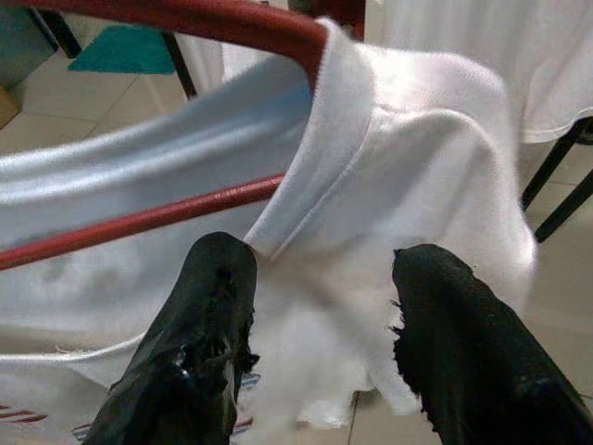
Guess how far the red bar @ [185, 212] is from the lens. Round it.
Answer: About 0.10 metres
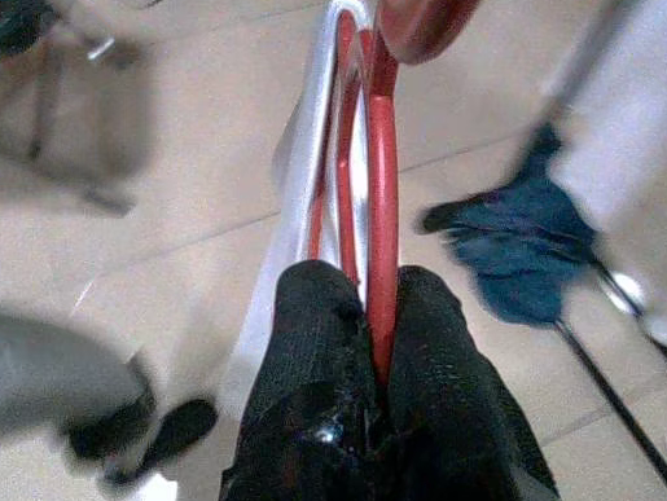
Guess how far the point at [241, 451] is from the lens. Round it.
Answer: About 0.06 metres
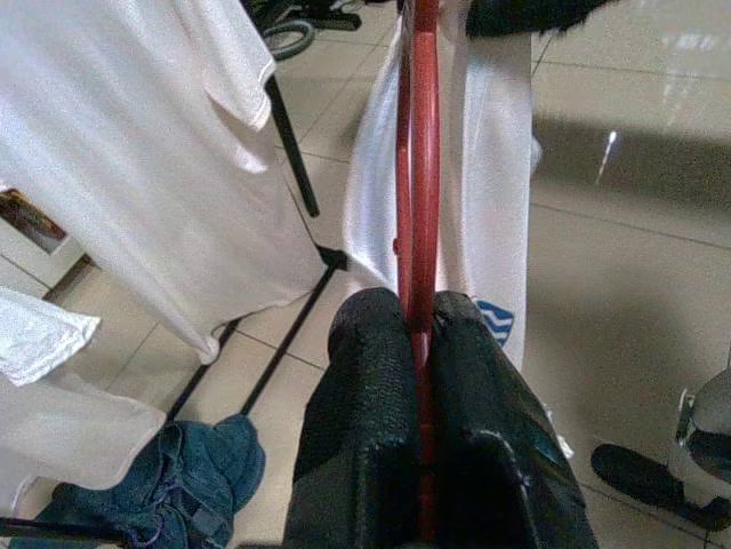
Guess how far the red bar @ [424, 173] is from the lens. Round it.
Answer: About 0.08 metres
